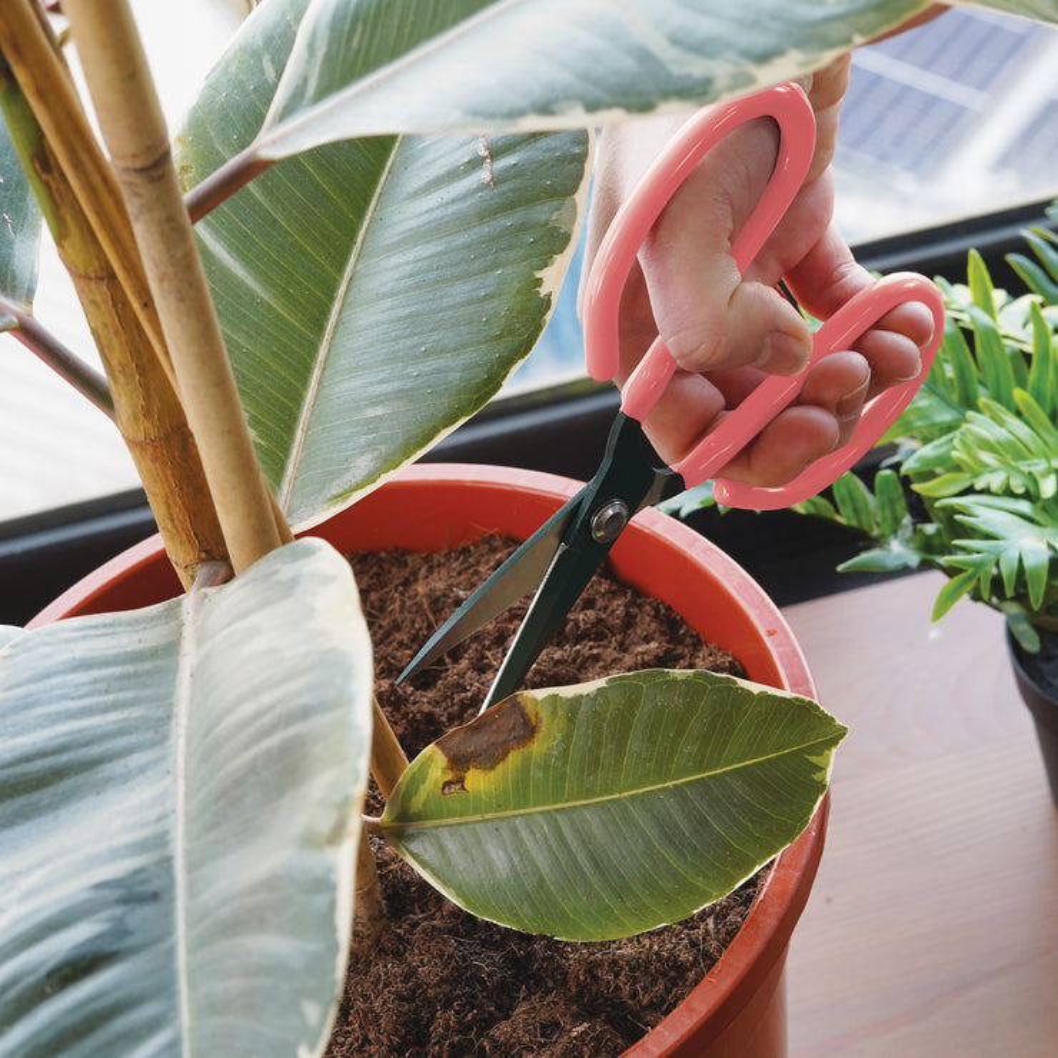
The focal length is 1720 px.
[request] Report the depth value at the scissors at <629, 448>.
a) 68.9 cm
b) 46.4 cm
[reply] b) 46.4 cm
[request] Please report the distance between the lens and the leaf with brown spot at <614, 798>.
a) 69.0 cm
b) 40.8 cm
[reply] b) 40.8 cm
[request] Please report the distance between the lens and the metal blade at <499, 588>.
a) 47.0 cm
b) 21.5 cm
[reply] a) 47.0 cm
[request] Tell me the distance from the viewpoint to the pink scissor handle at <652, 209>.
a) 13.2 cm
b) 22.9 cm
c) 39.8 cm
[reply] c) 39.8 cm
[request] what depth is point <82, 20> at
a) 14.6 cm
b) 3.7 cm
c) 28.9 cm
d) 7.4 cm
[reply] c) 28.9 cm
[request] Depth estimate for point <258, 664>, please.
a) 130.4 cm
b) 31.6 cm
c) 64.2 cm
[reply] b) 31.6 cm
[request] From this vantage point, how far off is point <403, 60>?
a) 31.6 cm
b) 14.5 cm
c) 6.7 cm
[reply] a) 31.6 cm
